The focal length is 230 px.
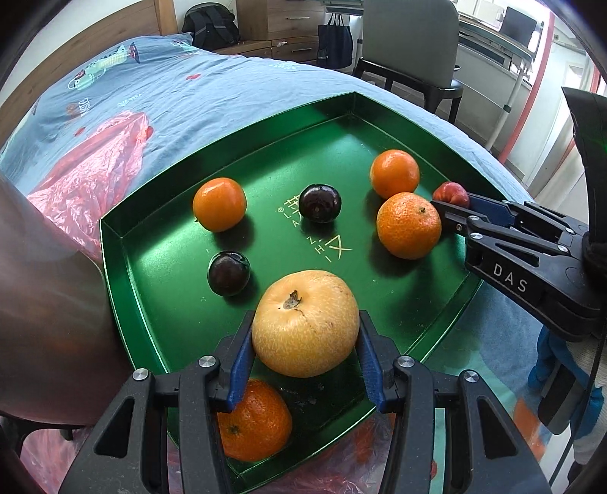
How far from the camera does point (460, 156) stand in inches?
6.61

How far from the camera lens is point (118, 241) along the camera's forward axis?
15.8 cm

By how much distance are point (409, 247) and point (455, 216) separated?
4.4 centimetres

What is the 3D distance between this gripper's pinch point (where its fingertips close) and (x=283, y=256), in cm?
4.6

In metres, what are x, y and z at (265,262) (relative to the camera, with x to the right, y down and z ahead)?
(-0.026, 0.004, 0.155)

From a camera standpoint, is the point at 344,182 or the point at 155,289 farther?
the point at 344,182

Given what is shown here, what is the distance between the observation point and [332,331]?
89 millimetres

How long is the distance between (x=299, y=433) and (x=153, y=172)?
10.35 inches

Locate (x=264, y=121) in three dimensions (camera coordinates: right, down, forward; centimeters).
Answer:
(-3.7, -12.6, 18.9)

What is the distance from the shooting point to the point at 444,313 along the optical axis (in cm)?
12.7

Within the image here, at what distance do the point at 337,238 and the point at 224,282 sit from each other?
83mm

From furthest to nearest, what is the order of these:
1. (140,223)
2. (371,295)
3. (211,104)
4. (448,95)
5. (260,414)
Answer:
(448,95)
(211,104)
(140,223)
(371,295)
(260,414)

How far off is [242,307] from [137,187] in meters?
0.173

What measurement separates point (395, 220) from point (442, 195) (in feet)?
0.181

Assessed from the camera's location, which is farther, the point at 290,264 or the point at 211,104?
the point at 211,104

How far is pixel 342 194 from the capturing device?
0.596 feet

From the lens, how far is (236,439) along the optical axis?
74 millimetres

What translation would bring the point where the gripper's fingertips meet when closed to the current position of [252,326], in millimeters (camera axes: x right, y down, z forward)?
(-23, -3, -29)

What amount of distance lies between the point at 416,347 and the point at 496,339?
76 mm

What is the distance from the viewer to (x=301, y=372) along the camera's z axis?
0.090 m

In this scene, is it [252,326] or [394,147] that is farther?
[394,147]

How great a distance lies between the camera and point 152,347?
123 mm

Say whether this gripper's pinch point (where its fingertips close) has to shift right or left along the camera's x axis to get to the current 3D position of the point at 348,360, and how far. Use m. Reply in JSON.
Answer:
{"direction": "right", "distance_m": 0.026}

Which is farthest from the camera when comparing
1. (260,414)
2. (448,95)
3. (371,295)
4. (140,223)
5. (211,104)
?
(448,95)

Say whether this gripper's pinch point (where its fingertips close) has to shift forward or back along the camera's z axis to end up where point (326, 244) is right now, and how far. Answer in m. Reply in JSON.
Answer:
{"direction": "forward", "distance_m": 0.030}

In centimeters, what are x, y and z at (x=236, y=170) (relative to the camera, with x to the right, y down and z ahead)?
(-6.2, -7.9, 19.6)

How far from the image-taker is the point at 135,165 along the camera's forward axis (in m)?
0.205
